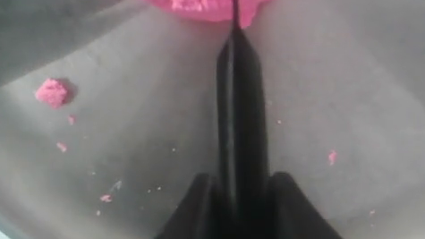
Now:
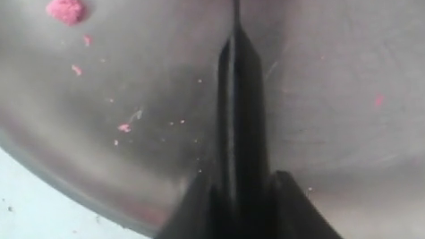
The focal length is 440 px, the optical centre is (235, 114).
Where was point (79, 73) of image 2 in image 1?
[64, 150]
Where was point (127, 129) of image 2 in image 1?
[108, 199]
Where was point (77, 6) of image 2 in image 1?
[62, 91]
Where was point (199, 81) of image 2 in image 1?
[174, 149]
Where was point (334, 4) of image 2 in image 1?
[287, 75]
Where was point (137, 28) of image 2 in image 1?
[116, 106]
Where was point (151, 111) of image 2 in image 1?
[130, 180]
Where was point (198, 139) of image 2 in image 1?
[174, 203]
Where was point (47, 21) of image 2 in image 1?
[36, 106]
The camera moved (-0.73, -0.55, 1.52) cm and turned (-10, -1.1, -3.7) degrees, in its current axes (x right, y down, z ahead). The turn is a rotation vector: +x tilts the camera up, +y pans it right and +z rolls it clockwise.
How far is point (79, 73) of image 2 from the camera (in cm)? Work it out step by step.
Same point in image 1: (64, 150)
Lens distortion: small
With the camera's turn undone = (64, 150) rotated by (10, 1.1, 3.7) degrees = (74, 62)
Shift in y = 62 − 73 = -11 px
Pixels from centre = 62 − 114 = -52 px
Depth = (focal length × move down − pixels from centre × move ahead) ÷ shift = (440 × (-0.55) − (-52) × 1.52) ÷ (-11) = (-242 − (-79.04)) ÷ (-11) = -162.96 ÷ (-11) = 14.8 cm
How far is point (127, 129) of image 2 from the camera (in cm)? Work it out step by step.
Same point in image 1: (108, 199)
Lens distortion: small
With the camera's turn undone = (108, 199) rotated by (10, 1.1, 3.7) degrees = (116, 113)
Shift in y = 113 − 129 = -16 px
Pixels from centre = 113 − 114 = -1 px
Depth = (focal length × move down − pixels from centre × move ahead) ÷ shift = (440 × (-0.55) − (-1) × 1.52) ÷ (-16) = (-242 − (-1.52)) ÷ (-16) = -240.48 ÷ (-16) = 15.0 cm
